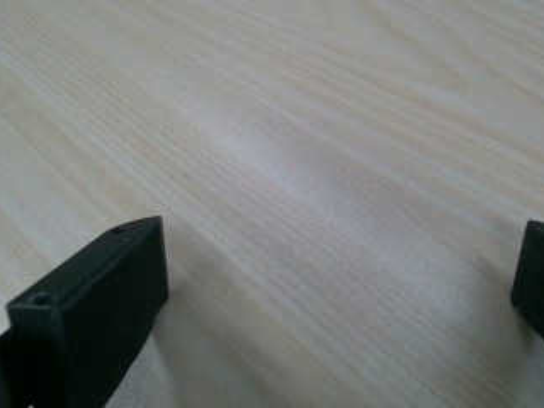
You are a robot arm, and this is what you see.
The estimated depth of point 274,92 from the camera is 0.133 meters.
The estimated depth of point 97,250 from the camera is 0.068 meters.
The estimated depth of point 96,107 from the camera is 0.136 meters.
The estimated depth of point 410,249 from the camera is 0.103 meters.
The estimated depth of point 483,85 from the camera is 0.129 meters.
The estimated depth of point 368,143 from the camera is 0.121 meters.
